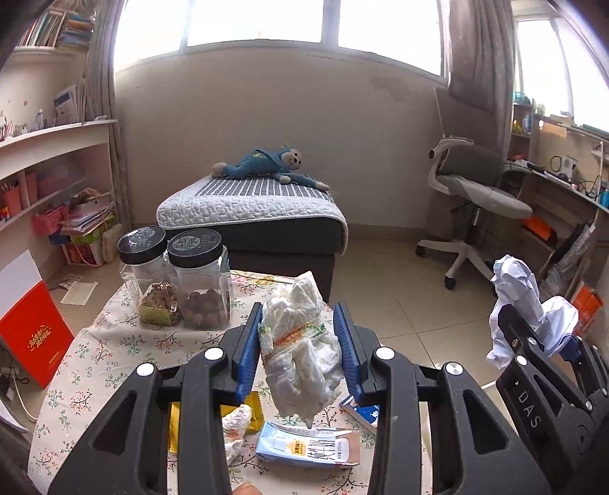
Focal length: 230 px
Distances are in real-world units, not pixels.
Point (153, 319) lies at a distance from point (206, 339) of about 12.2 cm.
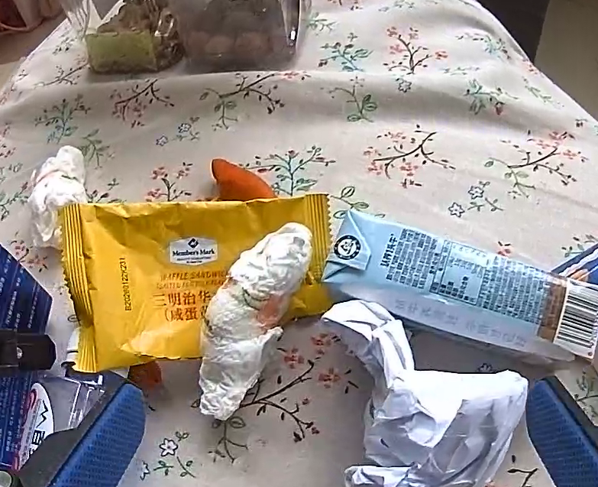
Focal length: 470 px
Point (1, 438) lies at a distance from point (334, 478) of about 14.8 cm.
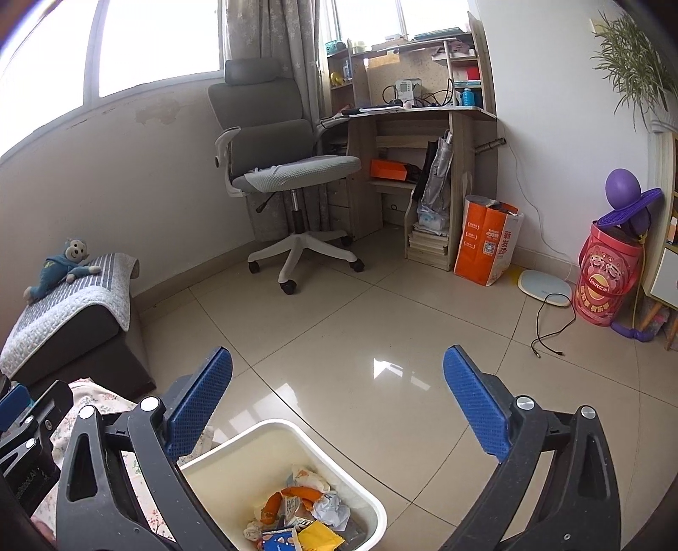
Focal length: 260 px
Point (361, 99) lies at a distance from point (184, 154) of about 106.4 cm.
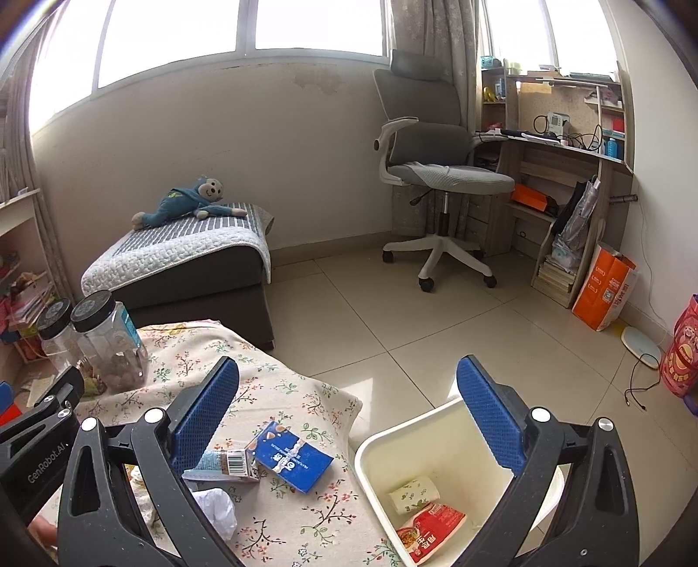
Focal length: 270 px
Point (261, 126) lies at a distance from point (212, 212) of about 52.6 cm.
